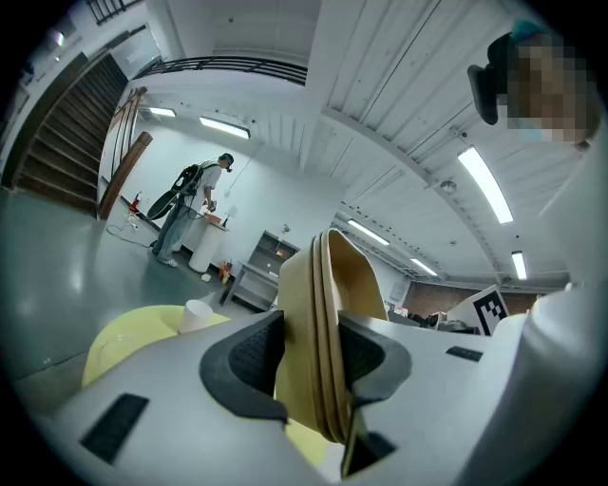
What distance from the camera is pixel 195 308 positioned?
1.064ft

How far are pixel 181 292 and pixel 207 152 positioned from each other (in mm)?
2649

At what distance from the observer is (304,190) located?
95.76 inches

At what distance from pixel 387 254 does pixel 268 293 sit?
3.594 m

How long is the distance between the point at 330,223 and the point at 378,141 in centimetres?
144.9

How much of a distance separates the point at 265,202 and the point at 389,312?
321.3 cm

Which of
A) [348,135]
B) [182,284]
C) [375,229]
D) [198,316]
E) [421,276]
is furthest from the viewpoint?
[421,276]

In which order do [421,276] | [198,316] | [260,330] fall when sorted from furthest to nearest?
[421,276] → [198,316] → [260,330]

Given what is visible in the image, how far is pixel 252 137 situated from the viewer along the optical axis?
2340mm

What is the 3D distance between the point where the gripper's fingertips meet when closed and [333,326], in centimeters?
3.7

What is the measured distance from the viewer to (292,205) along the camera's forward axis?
2.369 metres

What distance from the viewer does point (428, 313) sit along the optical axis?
3.394m

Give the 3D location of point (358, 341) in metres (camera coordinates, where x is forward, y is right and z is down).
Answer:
(0.071, 0.032, 0.057)

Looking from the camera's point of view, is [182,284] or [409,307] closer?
[182,284]

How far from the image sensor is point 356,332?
0.071 m

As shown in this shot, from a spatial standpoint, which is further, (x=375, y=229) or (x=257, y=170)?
(x=375, y=229)

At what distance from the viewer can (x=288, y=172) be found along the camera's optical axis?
2.422 meters

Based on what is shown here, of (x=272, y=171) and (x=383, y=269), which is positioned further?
(x=383, y=269)

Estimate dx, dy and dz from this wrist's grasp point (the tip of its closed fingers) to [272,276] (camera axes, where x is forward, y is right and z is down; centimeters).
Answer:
(193.0, -46.0, 43.7)

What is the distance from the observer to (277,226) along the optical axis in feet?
7.539

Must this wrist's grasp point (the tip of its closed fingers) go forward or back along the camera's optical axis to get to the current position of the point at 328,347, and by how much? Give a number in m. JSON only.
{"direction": "back", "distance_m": 0.038}

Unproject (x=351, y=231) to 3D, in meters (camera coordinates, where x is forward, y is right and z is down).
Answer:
(3.824, 1.321, -0.336)

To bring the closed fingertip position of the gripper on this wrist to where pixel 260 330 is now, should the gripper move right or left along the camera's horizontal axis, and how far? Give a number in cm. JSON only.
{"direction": "left", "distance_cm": 3.2}

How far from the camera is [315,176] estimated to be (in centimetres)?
249.6

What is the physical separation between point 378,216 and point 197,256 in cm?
355.8

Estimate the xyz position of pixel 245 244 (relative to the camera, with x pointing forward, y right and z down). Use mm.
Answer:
(2195, -917, 18)

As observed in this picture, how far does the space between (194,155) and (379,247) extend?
199.18 inches
